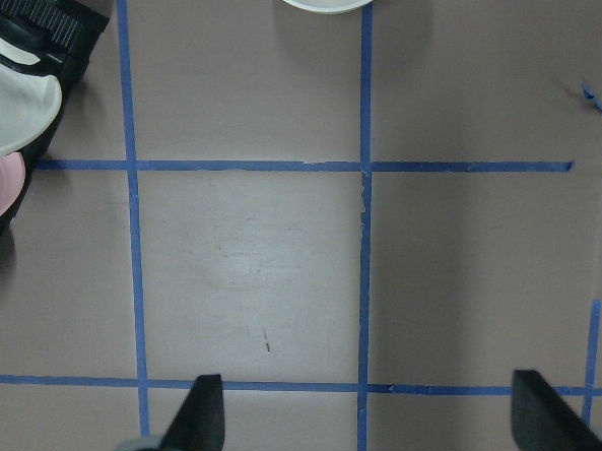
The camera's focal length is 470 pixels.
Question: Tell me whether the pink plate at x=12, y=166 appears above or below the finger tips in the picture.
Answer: Above

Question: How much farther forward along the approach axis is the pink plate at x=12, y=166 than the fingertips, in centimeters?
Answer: 29.7 centimeters

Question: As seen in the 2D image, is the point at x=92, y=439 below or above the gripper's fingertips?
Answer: Below

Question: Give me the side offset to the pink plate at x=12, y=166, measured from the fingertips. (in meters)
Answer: Left: 0.316 meters

